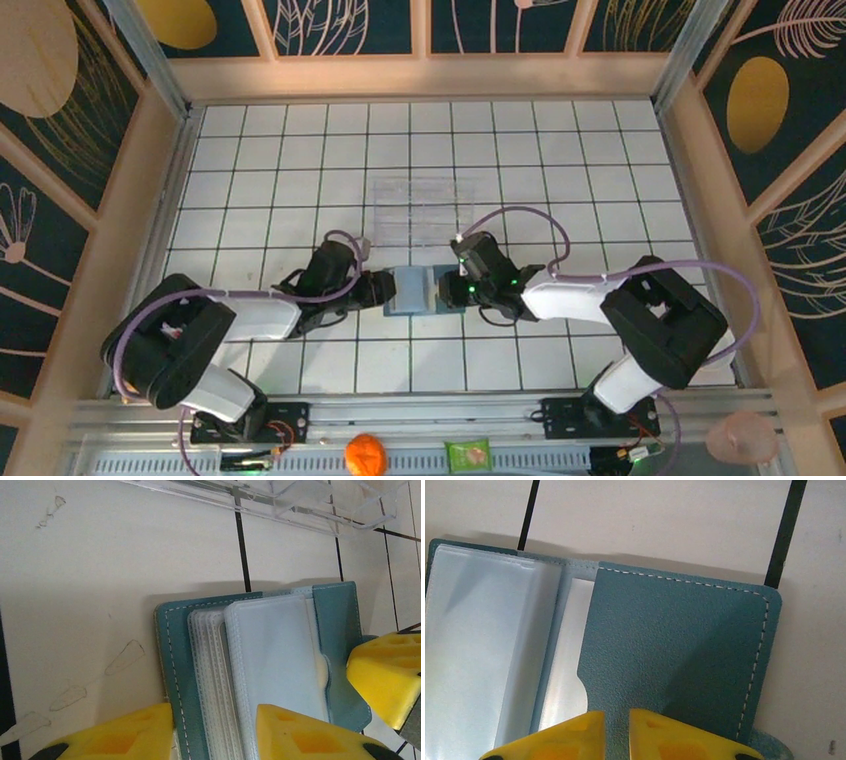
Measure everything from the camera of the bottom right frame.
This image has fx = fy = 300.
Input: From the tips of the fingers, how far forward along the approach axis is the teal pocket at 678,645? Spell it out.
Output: One centimetre
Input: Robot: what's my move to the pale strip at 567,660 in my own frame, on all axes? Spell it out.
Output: Two centimetres left, one centimetre up, two centimetres forward
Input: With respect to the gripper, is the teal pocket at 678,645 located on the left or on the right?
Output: Right
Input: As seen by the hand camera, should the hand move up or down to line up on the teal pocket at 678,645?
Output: Up
